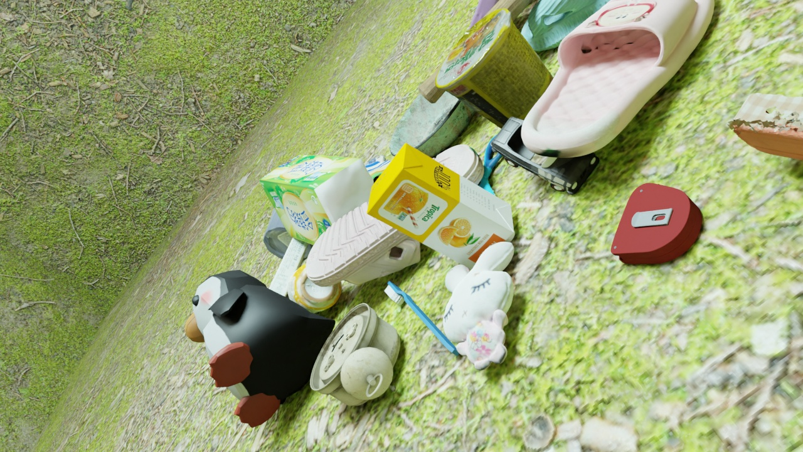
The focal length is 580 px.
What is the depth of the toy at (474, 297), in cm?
46.4
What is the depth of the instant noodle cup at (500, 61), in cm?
58.4
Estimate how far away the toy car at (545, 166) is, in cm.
49.9
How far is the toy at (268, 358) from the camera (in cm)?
68.3
